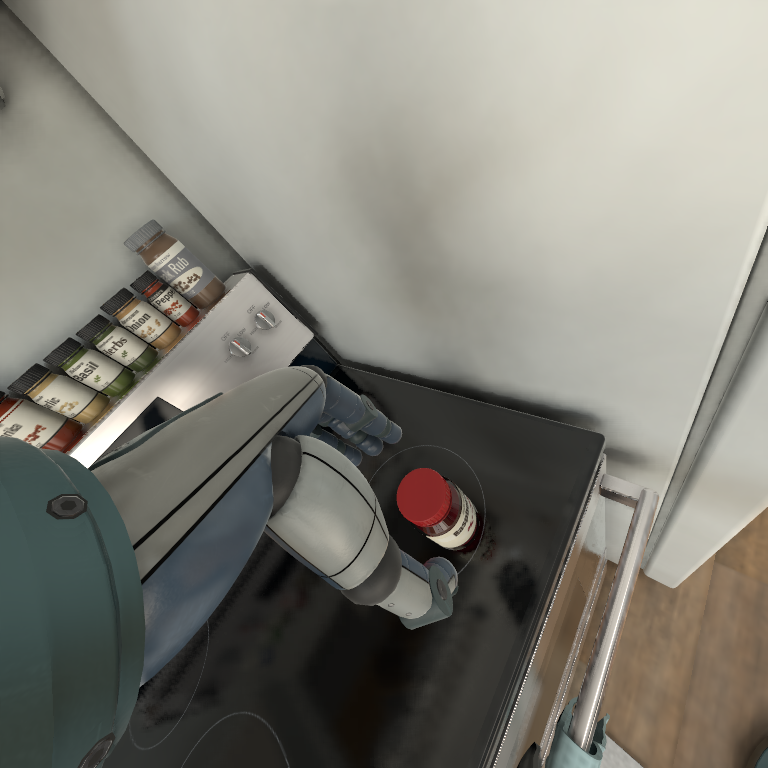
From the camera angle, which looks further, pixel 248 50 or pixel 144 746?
pixel 144 746

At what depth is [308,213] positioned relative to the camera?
1.184 ft

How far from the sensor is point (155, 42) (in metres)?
0.280

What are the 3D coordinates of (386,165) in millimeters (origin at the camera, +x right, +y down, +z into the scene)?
(2, -187, 251)

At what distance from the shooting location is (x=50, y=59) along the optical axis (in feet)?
1.332

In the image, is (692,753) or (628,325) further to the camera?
(692,753)

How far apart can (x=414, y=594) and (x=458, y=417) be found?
0.379m

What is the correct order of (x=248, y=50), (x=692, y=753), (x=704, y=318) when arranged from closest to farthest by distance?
1. (x=704, y=318)
2. (x=248, y=50)
3. (x=692, y=753)

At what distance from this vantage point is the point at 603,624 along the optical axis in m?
0.311

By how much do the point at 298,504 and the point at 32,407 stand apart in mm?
578

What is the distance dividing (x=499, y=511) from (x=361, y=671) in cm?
23.7

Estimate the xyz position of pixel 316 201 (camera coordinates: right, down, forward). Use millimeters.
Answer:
(-77, -209, 336)

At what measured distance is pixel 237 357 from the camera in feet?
1.765

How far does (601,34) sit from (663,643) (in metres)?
1.276

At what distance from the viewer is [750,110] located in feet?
0.432

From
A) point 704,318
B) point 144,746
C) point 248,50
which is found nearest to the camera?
point 704,318

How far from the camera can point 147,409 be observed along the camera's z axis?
465 mm

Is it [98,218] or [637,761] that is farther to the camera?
[637,761]

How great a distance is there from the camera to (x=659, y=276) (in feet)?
0.673

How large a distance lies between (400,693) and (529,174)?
0.478 meters

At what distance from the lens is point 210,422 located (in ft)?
0.231

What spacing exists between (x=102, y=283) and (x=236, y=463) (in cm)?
62.9

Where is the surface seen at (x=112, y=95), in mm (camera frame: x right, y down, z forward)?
(-358, -381, 387)
